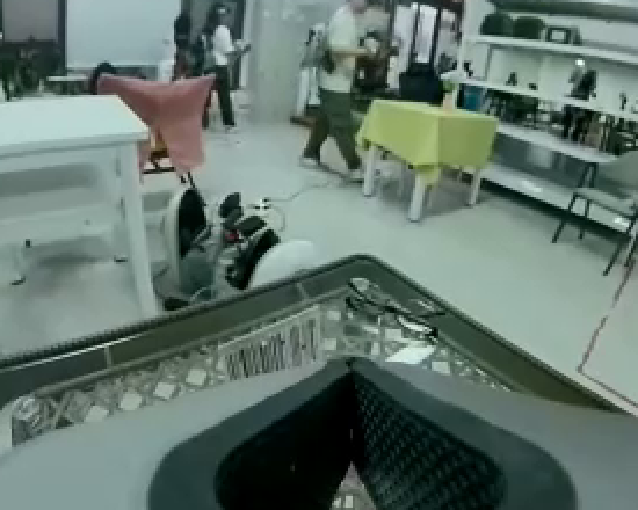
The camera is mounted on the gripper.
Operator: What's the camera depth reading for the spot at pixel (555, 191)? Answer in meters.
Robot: 2.7
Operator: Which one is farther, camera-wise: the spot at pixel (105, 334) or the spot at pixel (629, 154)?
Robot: spot at pixel (629, 154)
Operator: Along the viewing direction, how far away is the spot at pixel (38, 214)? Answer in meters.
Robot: 0.8
